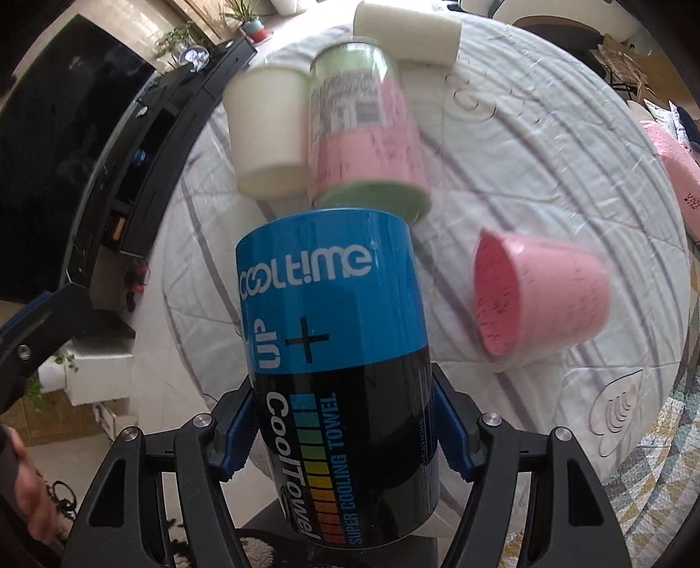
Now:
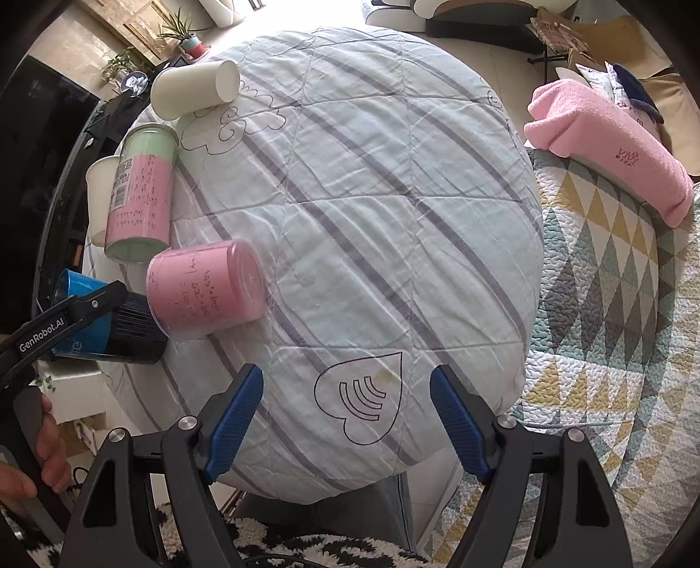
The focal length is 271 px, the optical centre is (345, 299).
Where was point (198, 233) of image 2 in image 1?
[465, 211]
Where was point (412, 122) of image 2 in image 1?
[632, 164]
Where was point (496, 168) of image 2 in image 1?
[675, 222]
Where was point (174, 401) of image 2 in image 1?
hidden
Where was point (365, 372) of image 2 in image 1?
[623, 388]
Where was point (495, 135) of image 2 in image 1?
[669, 192]
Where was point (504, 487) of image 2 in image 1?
on the gripper
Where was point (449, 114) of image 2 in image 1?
[648, 165]
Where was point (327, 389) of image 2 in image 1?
[600, 408]
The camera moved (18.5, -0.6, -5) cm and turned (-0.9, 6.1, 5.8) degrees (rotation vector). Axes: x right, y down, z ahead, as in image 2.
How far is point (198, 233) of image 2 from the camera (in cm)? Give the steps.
In image 1: (465, 211)
Lens distortion: too large to triangulate
Depth ≈ 21.1 cm
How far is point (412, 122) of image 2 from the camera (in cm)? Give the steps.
In image 1: (632, 164)
Lens distortion: too large to triangulate
Depth ≈ 18.5 cm
